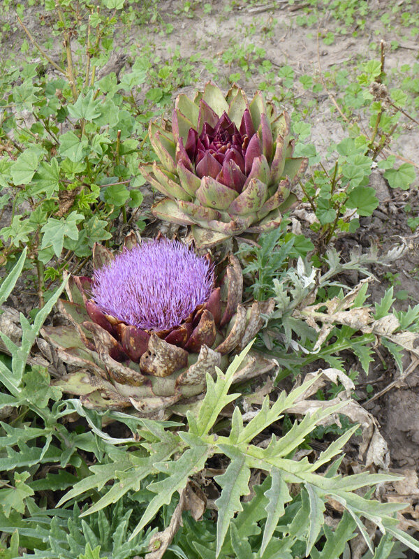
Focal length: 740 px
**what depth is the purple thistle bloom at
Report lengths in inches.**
19.6 in

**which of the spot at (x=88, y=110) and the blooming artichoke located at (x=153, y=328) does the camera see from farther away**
The spot at (x=88, y=110)

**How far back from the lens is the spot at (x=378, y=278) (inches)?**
25.6 in

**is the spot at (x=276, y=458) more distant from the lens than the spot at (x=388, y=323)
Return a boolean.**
False

